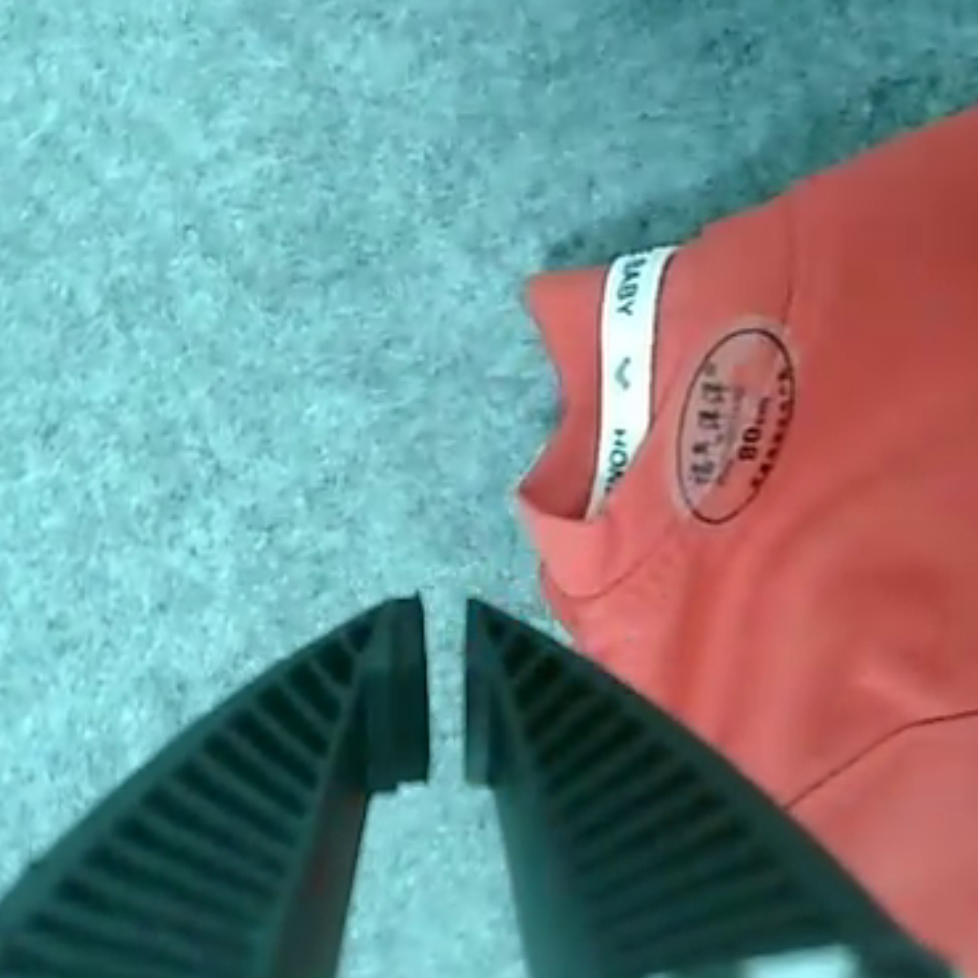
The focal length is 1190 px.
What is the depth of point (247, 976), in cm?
8.1
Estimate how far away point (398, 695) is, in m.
0.122
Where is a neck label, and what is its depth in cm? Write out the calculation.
Location: (624, 385)
Edge pixels: (604, 504), (642, 253)
Apparent size = sqrt((642 - 604)^2 + (504 - 253)^2) = 254 px
Actual size ≈ 4.6 cm
Distance from the camera = focal length * actual size / apparent size = 1190 * 4.6 / 254 = 21.6 cm
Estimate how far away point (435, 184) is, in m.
0.226
